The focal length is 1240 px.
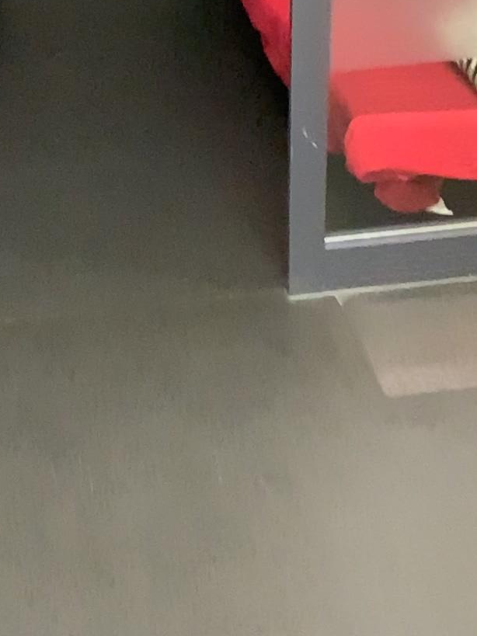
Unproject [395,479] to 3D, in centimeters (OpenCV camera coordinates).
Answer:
(28, 28, 222)

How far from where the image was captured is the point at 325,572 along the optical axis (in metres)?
2.02

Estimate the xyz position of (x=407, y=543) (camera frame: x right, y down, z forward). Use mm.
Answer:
(275, 368, 2075)

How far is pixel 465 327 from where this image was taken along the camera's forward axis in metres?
2.63

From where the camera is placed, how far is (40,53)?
163 inches

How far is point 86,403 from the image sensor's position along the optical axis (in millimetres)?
2430

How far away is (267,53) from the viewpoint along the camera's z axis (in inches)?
137

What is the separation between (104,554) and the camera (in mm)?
2063

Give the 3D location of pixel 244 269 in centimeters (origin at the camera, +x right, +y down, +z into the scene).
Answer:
(1, -11, 285)

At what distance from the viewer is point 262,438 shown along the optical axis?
2327mm

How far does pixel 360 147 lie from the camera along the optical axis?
8.88 ft

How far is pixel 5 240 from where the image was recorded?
2.99 metres
